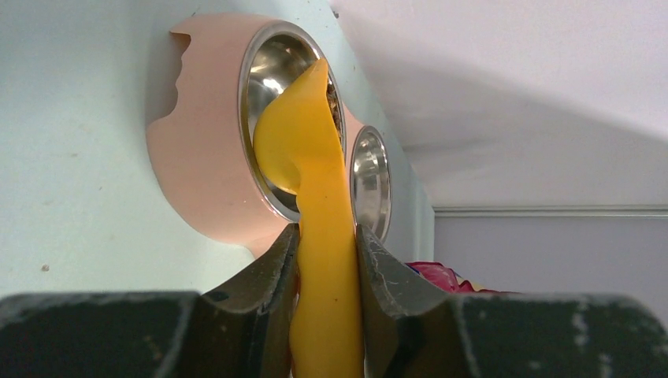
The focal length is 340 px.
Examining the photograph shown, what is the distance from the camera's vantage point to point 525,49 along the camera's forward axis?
0.455m

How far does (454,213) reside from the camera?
109.3cm

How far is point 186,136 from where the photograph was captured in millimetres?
176

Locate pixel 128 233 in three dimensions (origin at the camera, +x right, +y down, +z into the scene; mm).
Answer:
(-106, 22, 171)

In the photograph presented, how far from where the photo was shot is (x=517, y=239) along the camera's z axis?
3.300 ft

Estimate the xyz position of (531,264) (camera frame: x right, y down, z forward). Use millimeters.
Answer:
(560, 216, 967)

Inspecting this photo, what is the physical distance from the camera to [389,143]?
0.614m

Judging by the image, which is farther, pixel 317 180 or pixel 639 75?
pixel 639 75

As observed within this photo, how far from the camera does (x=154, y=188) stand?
0.610 feet

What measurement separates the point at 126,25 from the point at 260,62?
3.20 inches

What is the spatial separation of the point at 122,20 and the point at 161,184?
86 millimetres

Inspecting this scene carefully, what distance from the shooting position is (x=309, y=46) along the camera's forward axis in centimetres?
23.5

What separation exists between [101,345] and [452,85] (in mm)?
577

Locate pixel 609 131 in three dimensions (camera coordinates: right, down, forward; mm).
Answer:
(495, -107, 608)

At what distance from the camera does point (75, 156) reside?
5.90 inches

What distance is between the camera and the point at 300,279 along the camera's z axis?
4.46 inches

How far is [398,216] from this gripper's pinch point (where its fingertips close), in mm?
518

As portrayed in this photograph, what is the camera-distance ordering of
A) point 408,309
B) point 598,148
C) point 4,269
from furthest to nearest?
point 598,148 → point 4,269 → point 408,309

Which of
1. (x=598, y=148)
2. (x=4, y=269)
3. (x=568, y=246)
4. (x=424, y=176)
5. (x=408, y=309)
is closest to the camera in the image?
(x=408, y=309)

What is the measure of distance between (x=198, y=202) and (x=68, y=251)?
6.2 cm

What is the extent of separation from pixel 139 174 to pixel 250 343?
6.10 inches

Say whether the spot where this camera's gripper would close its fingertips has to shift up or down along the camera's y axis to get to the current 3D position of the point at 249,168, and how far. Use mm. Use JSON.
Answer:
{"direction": "up", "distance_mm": 29}

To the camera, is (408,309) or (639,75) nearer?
(408,309)

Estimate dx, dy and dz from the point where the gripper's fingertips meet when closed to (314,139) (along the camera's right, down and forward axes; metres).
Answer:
(-0.008, -0.041, 0.008)

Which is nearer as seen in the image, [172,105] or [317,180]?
[317,180]

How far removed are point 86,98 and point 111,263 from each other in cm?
7.9

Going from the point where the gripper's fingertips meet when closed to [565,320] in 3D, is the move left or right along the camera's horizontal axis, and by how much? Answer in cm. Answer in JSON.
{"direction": "right", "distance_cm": 2.4}
